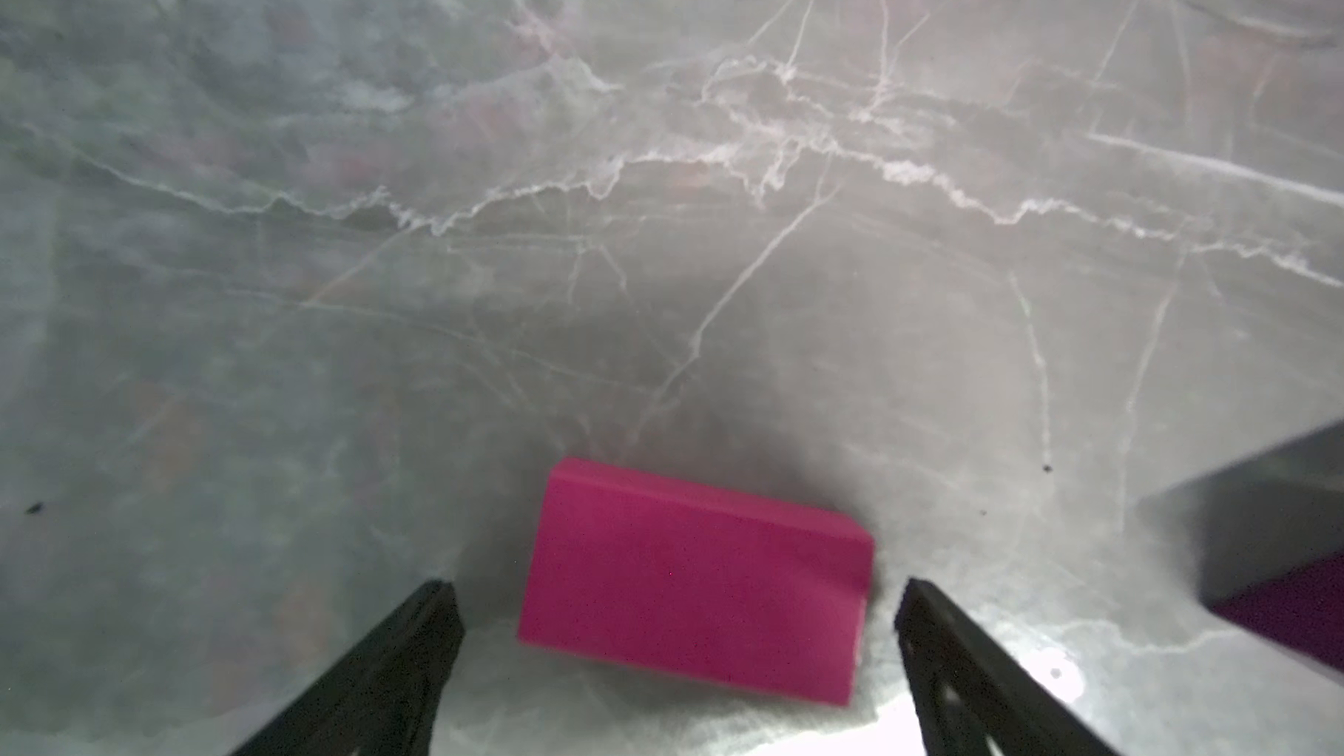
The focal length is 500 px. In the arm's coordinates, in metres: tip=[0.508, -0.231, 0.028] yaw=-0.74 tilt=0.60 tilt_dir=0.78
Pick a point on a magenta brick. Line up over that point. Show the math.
Magenta brick: at (696, 589)
Where the gripper would land: (690, 605)
Error right in the picture ≈ 0.001 m
Error up in the picture ≈ 0.005 m
Picture right, in the arm's axes = (cos(yaw), sin(yaw)) = (cos(-0.74), sin(-0.74)) = (0.738, -0.674)
Picture up, in the arm's axes = (-sin(yaw), cos(yaw)) = (0.674, 0.738)
Move = error right × picture right + error up × picture up = 0.001 × (0.738, -0.674) + 0.005 × (0.674, 0.738) = (0.004, 0.003) m
New position = tip + move = (0.508, -0.231) + (0.004, 0.003) = (0.512, -0.228) m
Distance to move = √(0.004² + 0.003²) = 0.005 m
Lined up already (within 0.02 m)? 0.005 < 0.02, so yes
